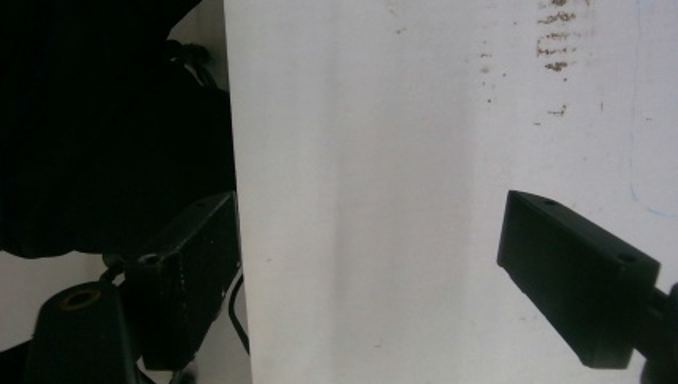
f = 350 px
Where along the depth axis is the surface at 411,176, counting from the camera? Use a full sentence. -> In this image, the depth of the surface at 411,176 is roughly 256 mm.
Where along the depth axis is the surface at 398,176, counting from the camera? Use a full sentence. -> In this image, the depth of the surface at 398,176 is roughly 255 mm.
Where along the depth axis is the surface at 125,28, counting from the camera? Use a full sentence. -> In this image, the depth of the surface at 125,28 is roughly 344 mm.
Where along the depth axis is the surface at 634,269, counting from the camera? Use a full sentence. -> In this image, the depth of the surface at 634,269 is roughly 62 mm.
